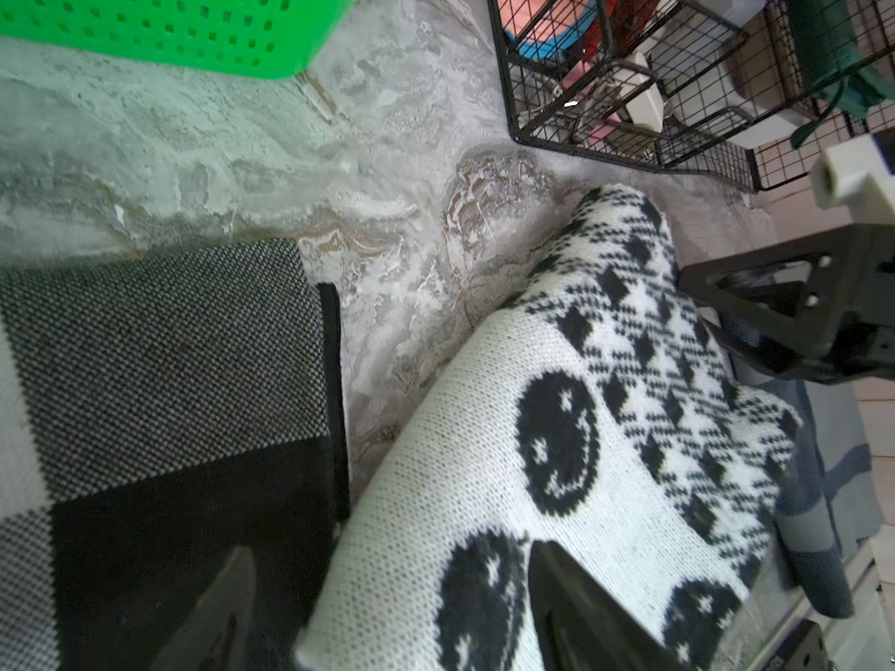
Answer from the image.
I'd like to know the vertical offset, gripper frame, from my fingers' line to the green basket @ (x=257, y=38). Answer: A correction of 12.1 centimeters up.
The green basket — depth? Answer: 14.6 centimeters.
Side offset from my fingertips to the green basket? Answer: About 5.2 centimeters to the left.
How far across, left or right, is the cloth @ (x=585, y=434) from the jaws? Answer: Probably 9.3 centimeters to the right.
Along the gripper's forward direction, how far do the fingertips have left to the cloth @ (x=585, y=434)? Answer: 8.0 centimeters along the approach axis.
